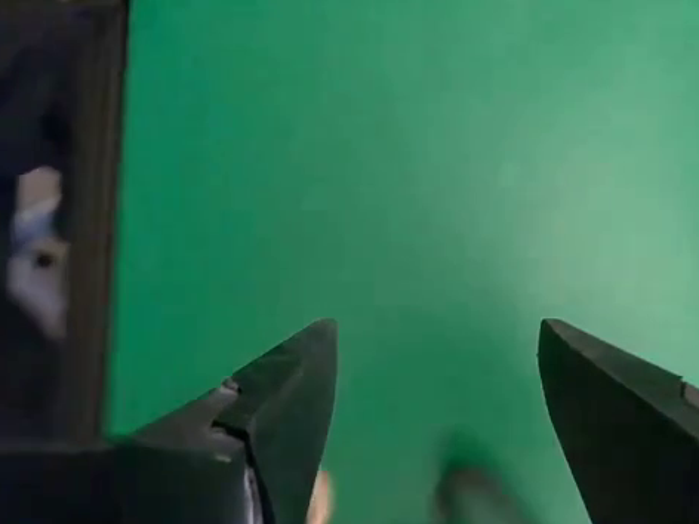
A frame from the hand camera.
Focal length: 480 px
**Question:** Report the depth value at the spot at pixel (77, 188). Report lengths in centimetres.
**Answer:** The distance from the camera to the spot at pixel (77, 188) is 20.9 cm.

**Question:** Of the spot at pixel (299, 55) and the spot at pixel (562, 287), which is a longer way from the camera?
**Answer:** Of the two, the spot at pixel (299, 55) and the spot at pixel (562, 287), the farther is the spot at pixel (299, 55).

**Question:** When you look at this photo, can you tell me which of the two, the spot at pixel (366, 250) or the spot at pixel (46, 34), is positioned farther away from the camera that took it?
**Answer:** Of the spot at pixel (366, 250) and the spot at pixel (46, 34), the one with the larger depth is the spot at pixel (46, 34).

**Question:** Roughly how far is the spot at pixel (562, 287) from the spot at pixel (104, 428) in the actual scene? Report lengths in centimetres.
**Answer:** The spot at pixel (562, 287) and the spot at pixel (104, 428) are 17.5 cm apart.

**Question:** I need the actual distance from the spot at pixel (46, 34) to the spot at pixel (77, 188), not the on-screen one. Report lengths in centimetres.
**Answer:** distance from the spot at pixel (46, 34) to the spot at pixel (77, 188) is roughly 7.4 cm

**Question:** How far into the scene is the spot at pixel (104, 428), counting from the camera? Report lengths in centimetres.
**Answer:** The z-distance from the camera to the spot at pixel (104, 428) is 19.0 cm.

